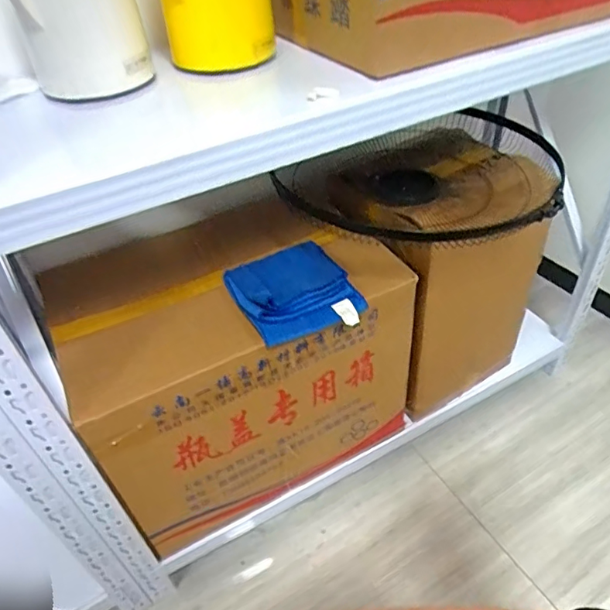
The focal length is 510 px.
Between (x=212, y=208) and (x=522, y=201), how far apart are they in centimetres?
56.7

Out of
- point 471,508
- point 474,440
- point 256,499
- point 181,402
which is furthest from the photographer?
point 474,440

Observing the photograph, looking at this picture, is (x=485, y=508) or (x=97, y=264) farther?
(x=485, y=508)

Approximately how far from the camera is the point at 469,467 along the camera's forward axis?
1.268m

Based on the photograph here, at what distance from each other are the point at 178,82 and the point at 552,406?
1203 millimetres

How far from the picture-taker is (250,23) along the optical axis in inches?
33.85

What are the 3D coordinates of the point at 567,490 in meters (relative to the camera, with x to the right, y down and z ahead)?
(0.619, 0.438, 1.206)

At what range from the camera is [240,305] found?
2.649 ft

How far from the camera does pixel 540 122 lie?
1203 millimetres

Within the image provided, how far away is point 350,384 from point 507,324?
458 mm

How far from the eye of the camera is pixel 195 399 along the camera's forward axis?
0.781 m

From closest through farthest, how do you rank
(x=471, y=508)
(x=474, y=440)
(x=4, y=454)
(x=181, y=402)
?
(x=4, y=454), (x=181, y=402), (x=471, y=508), (x=474, y=440)

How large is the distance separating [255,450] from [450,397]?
1.739ft

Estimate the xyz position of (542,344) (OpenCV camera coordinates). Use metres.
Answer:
(0.628, 0.106, 1.354)

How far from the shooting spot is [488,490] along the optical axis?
1219 millimetres

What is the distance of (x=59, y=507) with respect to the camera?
0.787 metres

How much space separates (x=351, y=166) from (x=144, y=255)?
17.52 inches

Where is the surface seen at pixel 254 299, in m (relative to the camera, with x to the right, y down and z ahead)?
(-0.080, -0.008, 0.802)

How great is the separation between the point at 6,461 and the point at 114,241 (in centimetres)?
46.1

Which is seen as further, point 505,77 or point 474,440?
point 474,440

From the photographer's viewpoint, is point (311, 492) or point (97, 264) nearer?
point (97, 264)

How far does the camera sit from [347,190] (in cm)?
105.3

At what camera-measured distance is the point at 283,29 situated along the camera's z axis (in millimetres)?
800
